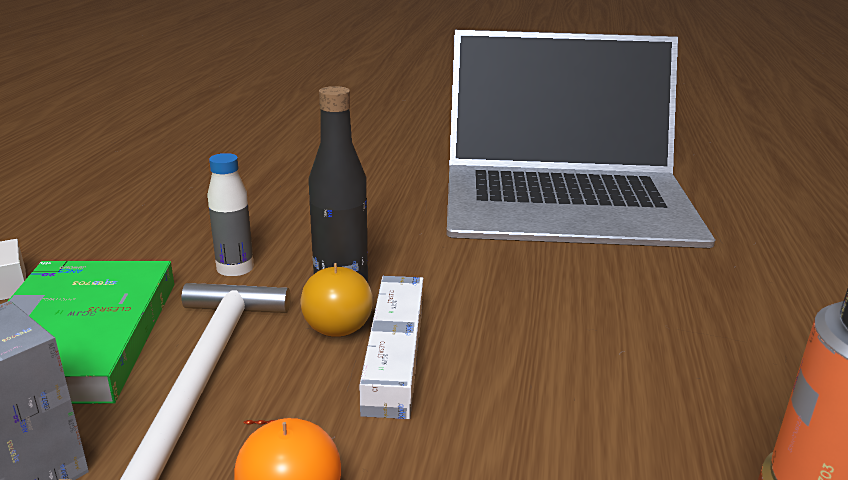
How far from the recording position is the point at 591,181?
3.637 ft

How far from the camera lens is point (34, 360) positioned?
1.725 feet

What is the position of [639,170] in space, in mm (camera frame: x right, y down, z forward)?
(331, -107, 1150)

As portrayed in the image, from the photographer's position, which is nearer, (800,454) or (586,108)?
(800,454)

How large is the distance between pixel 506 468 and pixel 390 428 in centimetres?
10.6

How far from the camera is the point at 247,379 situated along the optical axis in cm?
70.0

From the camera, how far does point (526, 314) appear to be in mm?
809

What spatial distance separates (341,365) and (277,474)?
0.700 ft

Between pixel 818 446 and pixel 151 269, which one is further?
pixel 151 269

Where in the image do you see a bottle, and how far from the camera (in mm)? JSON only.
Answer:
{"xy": [338, 190], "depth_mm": 753}

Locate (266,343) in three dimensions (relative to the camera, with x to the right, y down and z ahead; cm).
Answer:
(-15.8, 10.4, 75.2)

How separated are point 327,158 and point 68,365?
0.996 ft

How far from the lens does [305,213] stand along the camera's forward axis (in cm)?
102.1

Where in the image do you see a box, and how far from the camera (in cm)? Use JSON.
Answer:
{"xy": [392, 349], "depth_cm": 68.6}

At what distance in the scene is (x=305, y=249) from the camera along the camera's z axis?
92.9cm

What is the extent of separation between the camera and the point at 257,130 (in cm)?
131.6

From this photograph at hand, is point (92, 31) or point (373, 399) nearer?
point (373, 399)

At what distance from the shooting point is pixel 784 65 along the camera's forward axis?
5.942 feet

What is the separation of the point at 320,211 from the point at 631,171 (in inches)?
22.67
